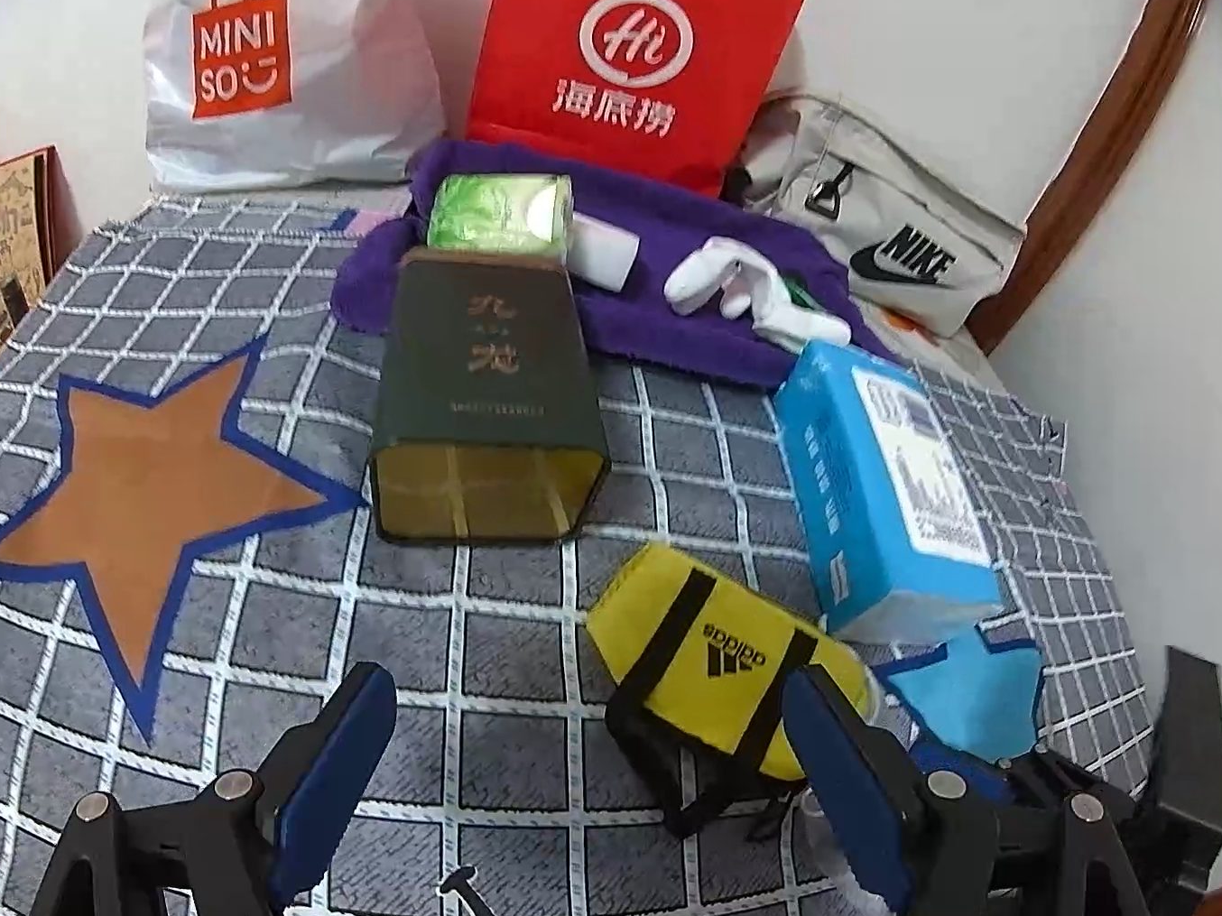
To list the brown star after the yellow pouch when naming things across the image from one edge to the other, which edge, right or left, do you begin at?

right

In the horizontal range covered by the green tissue pack at <500, 211> and the yellow pouch, is the green tissue pack at <500, 211> at the right or left end?

left

Which way in the image should the green tissue pack at <500, 211> be dragged so it ends up nearer the brown star, left or right?

left

